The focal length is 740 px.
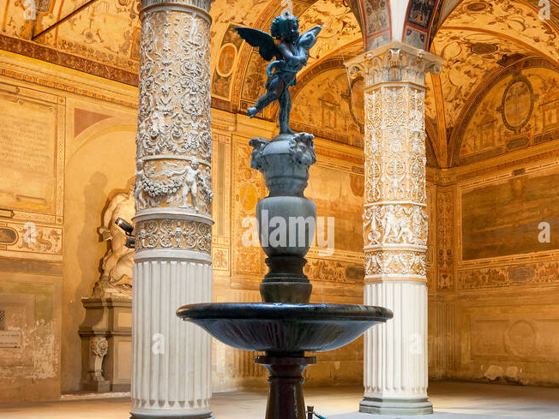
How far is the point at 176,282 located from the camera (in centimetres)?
891

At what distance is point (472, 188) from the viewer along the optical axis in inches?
796

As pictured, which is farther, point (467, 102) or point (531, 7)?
point (467, 102)

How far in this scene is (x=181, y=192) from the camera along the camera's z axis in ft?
29.6

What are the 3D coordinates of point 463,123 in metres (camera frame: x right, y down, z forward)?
(5.11, -2.35, 20.66)

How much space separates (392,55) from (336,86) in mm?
7387

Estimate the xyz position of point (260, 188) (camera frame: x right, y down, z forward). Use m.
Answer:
(-0.44, -0.45, 16.97)

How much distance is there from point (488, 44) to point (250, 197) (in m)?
7.31

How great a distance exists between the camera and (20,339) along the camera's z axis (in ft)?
43.1

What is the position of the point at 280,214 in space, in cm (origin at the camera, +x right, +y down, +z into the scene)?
(1, 3, 419)

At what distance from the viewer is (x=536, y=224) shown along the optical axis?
18.3 metres

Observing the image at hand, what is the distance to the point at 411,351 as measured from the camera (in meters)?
11.4

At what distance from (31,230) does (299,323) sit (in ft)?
35.9

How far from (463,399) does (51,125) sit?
950 cm

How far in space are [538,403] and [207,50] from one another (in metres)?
8.81

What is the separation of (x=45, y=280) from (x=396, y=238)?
21.4ft

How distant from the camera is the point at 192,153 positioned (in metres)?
9.15

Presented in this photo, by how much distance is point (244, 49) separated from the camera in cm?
1709

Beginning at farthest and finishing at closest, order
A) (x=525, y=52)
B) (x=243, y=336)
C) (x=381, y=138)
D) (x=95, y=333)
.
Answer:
(x=525, y=52) > (x=95, y=333) > (x=381, y=138) > (x=243, y=336)

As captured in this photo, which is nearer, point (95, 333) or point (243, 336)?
point (243, 336)

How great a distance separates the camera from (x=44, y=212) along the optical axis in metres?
13.8

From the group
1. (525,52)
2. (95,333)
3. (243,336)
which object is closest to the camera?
(243,336)

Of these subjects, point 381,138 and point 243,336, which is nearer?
point 243,336
